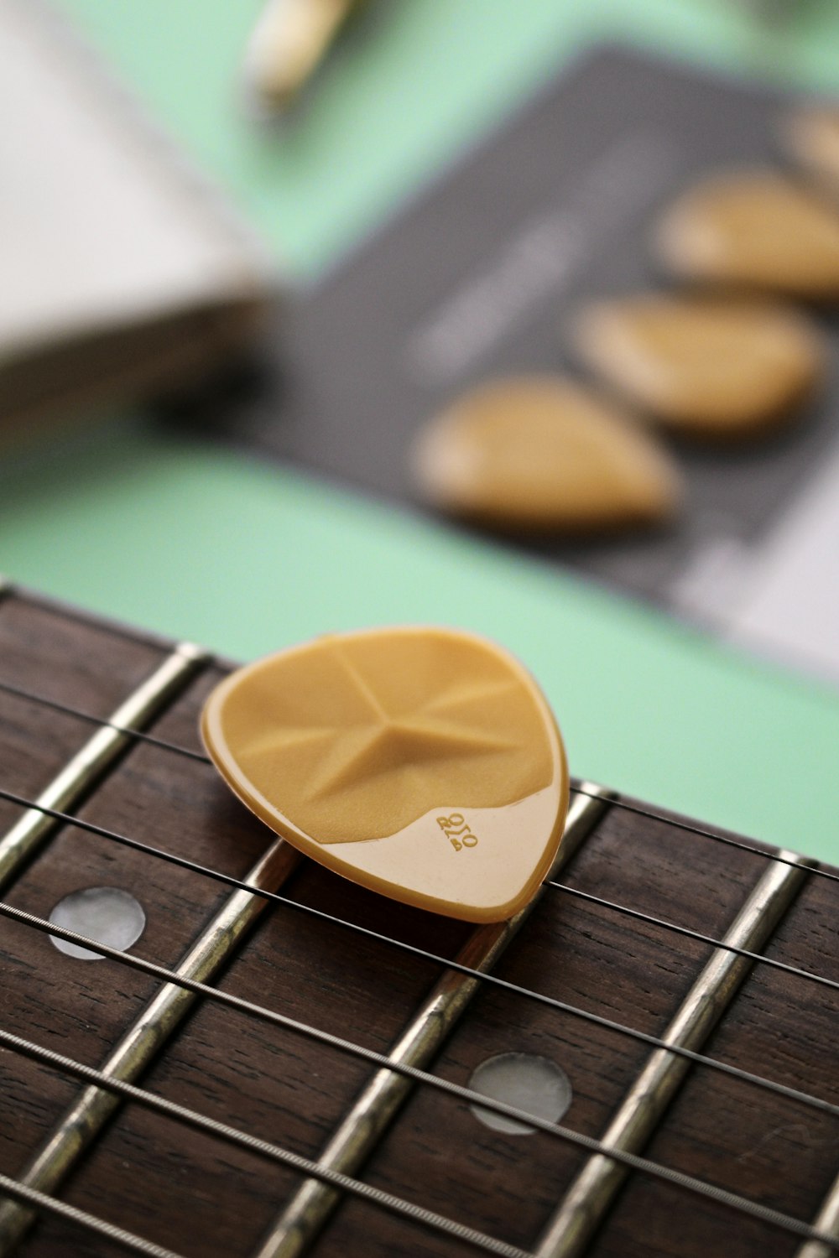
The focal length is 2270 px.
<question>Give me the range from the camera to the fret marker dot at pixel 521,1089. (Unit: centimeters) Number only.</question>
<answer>15.0</answer>
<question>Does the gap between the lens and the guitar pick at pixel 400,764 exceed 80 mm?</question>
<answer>yes</answer>
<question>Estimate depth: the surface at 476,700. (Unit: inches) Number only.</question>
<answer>6.5</answer>
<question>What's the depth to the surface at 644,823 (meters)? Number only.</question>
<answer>0.166</answer>
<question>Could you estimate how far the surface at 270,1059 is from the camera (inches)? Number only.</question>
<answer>6.0</answer>
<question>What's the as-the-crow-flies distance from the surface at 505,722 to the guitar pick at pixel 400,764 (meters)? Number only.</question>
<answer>0.008</answer>
